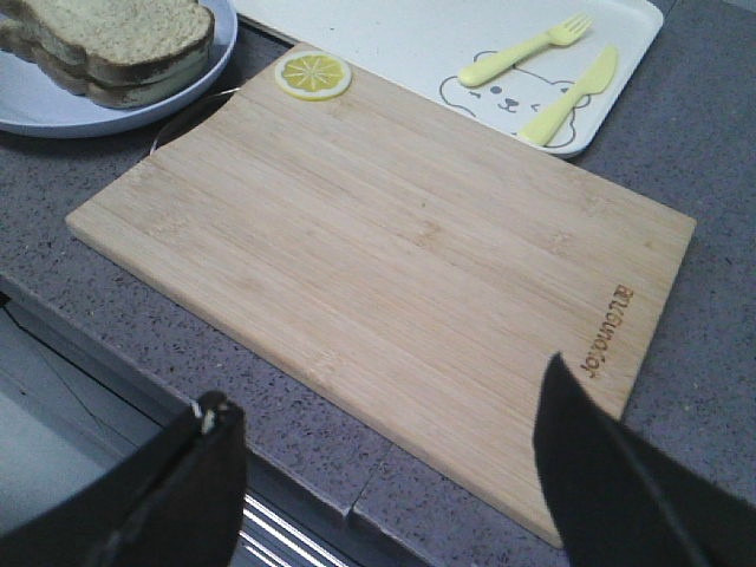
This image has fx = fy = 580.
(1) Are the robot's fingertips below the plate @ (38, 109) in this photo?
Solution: Yes.
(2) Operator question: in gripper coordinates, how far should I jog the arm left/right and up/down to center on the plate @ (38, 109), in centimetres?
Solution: Left by 25.2cm; up by 3.0cm.
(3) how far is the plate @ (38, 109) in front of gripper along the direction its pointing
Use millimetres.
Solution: 344mm.
